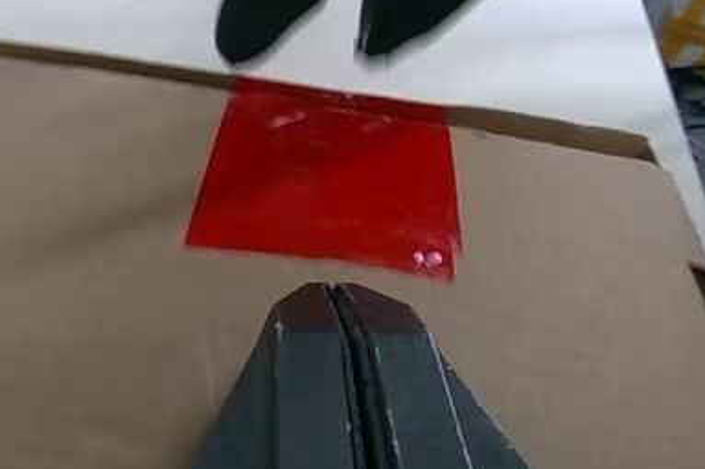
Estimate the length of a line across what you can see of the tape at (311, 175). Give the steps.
True size ≈ 4.4 cm
Edge pixels: (208, 162), (454, 195)
Size in the image = √((454 − 208)² + (195 − 162)²) = 248 px
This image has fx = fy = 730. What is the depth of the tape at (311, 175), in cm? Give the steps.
Depth = focal length × true size / size in the image = 730 × 4.4 / 248 = 13.0 cm
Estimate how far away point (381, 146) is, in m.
0.137
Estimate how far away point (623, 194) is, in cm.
13.2
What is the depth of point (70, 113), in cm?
13.5
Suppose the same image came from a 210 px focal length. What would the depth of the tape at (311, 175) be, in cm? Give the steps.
Depth = focal length × true size / size in the image = 210 × 4.4 / 248 = 3.7 cm
